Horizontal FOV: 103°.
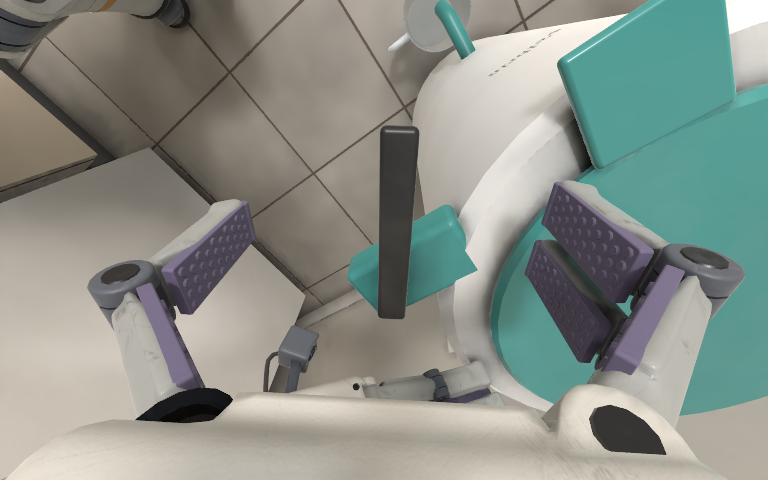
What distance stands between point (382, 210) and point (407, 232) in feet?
0.060

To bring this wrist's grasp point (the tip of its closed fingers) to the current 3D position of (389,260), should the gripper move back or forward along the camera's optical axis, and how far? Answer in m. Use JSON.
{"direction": "forward", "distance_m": 0.042}

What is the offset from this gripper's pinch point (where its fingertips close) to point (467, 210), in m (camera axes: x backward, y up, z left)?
(-0.064, 0.012, -0.049)

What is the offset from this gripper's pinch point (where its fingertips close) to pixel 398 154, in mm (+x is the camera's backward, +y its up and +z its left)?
(-10, 33, -3)

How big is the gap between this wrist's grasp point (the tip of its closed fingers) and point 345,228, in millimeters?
816

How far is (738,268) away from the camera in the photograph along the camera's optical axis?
6.9cm

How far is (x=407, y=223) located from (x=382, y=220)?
0.013 m

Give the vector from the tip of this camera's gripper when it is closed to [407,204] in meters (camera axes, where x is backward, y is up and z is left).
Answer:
(-0.023, 0.011, -0.008)

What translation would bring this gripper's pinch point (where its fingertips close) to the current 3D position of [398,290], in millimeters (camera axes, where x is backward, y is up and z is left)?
(-53, -37, -5)

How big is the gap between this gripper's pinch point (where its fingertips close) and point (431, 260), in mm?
84

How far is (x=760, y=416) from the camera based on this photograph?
1.086 ft

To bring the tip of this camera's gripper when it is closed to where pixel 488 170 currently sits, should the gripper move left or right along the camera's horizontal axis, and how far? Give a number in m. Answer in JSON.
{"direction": "right", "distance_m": 0.058}

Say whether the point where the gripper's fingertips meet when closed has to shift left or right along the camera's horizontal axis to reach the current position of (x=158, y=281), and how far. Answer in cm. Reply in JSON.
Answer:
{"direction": "left", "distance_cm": 6.8}

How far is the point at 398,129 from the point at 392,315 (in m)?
0.113

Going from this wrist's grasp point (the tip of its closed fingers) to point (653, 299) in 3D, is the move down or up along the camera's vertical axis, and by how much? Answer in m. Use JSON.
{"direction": "down", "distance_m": 0.018}

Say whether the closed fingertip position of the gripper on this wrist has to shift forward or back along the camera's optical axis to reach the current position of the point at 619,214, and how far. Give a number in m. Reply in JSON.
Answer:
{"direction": "back", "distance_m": 0.039}

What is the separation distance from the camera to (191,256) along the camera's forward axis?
0.310ft

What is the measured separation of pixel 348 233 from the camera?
945 millimetres

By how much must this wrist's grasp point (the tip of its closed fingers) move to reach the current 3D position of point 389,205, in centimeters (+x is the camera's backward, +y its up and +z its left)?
(-2.4, 1.1, 0.1)

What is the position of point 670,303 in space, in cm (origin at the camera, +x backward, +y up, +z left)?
(-6.0, -1.2, -5.6)
